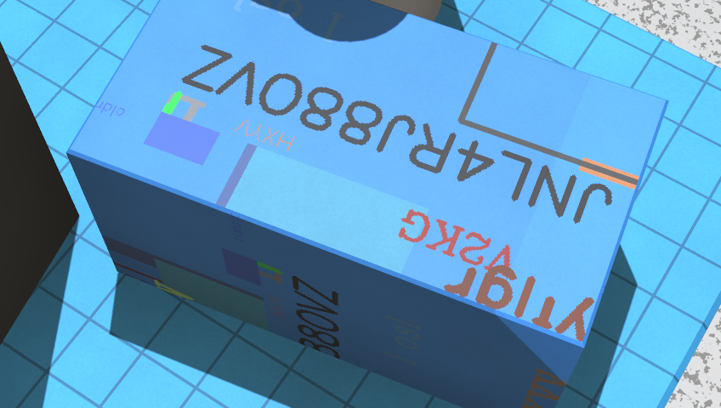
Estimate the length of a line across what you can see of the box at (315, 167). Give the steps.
Real size ≈ 12.6 cm
Endpoints: (101, 94), (610, 269)
Apparent size = sqrt((610 - 101)^2 + (269 - 94)^2) = 538 px
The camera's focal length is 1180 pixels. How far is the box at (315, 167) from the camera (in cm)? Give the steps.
Distance from the camera = focal length * real size / apparent size = 1180 * 12.6 / 538 = 27.6 cm
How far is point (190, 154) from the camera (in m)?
0.275
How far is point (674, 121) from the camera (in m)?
0.361
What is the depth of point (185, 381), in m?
0.322
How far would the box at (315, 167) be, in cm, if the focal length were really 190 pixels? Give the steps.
Distance from the camera = focal length * real size / apparent size = 190 * 12.6 / 538 = 4.4 cm
